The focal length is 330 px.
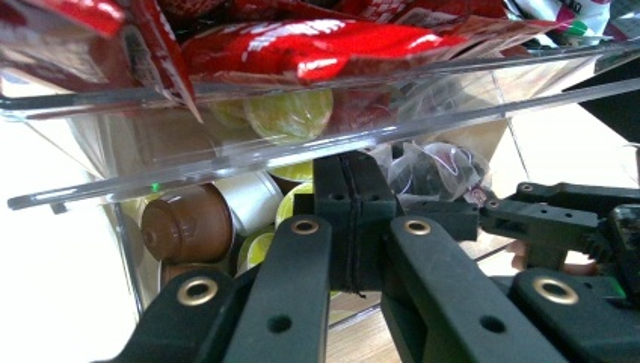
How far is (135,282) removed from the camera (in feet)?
0.450

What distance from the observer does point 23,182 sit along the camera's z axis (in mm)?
255

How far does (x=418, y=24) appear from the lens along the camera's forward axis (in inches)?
2.93

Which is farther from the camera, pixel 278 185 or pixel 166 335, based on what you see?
pixel 278 185

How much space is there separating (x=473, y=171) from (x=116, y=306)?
264 mm

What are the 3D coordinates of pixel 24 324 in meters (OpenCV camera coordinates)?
(-0.184, 0.089, 0.203)

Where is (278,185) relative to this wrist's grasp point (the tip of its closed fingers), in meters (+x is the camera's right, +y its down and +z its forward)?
(-0.029, 0.007, 0.083)

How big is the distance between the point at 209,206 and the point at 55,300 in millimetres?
135

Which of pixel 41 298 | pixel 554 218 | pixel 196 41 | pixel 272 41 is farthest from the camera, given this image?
pixel 41 298

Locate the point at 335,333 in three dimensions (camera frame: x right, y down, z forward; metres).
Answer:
(0.011, 0.109, 0.235)

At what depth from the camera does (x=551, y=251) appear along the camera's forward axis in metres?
0.172

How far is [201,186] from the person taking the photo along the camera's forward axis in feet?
0.605

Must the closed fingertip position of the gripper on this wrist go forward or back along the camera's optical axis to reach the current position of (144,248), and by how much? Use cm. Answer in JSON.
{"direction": "forward", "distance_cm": 6.1}

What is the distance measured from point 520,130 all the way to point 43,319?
1.735 feet

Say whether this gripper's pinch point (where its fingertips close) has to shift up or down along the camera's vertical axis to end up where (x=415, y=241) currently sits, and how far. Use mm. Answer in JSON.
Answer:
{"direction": "down", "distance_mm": 18}

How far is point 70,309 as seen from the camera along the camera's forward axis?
0.696ft

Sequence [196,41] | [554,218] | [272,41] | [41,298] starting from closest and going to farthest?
[272,41] < [196,41] < [554,218] < [41,298]

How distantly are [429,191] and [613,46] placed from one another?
0.116 metres

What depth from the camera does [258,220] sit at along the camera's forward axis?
7.52 inches

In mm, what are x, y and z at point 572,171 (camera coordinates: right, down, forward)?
(317, -13, 407)

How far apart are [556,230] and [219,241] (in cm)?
17.4

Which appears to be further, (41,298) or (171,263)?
(41,298)

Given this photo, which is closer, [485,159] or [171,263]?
[171,263]

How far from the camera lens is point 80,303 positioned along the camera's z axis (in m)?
0.215

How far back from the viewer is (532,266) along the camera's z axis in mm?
186

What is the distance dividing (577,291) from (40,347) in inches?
10.59

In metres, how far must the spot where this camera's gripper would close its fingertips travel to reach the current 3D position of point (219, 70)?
0.058
